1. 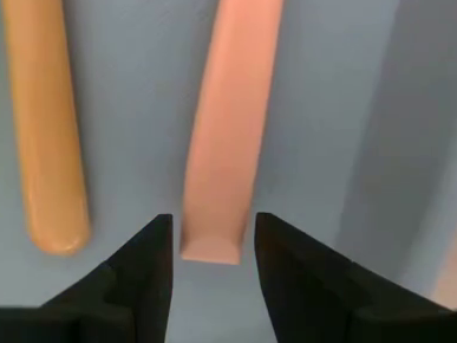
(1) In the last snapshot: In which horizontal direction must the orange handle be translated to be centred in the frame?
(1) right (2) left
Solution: 1
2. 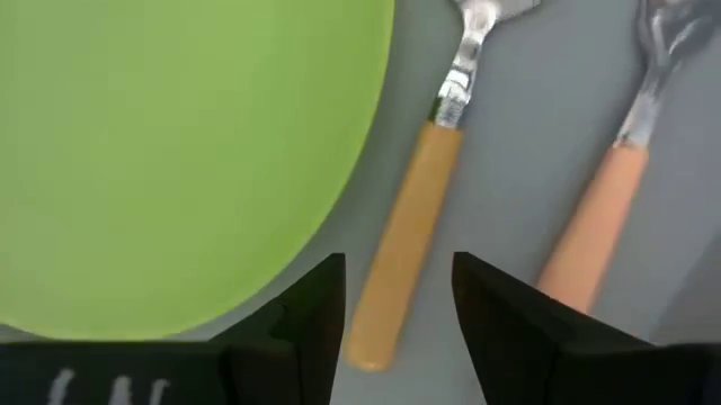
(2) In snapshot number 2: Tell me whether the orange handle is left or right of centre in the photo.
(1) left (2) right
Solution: 2
